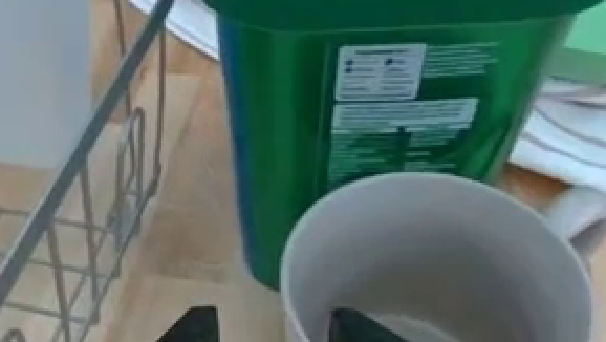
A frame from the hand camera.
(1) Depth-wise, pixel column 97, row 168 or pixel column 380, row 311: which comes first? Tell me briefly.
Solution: Should be pixel column 380, row 311.
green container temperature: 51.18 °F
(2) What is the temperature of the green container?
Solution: 51.18 °F
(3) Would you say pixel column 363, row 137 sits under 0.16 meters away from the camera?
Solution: No.
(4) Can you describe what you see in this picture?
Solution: A pale mug stands in front of a green container with printed labels on a wooden surface, with a wire rack on the left and striped cloth behind.
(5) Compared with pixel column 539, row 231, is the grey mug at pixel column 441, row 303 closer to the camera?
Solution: No.
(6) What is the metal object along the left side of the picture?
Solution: A wire rack or basket
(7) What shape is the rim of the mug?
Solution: The mug's rim is round.
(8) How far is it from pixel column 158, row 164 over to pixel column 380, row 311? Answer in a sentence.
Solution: That's roughly 0.156 meters.
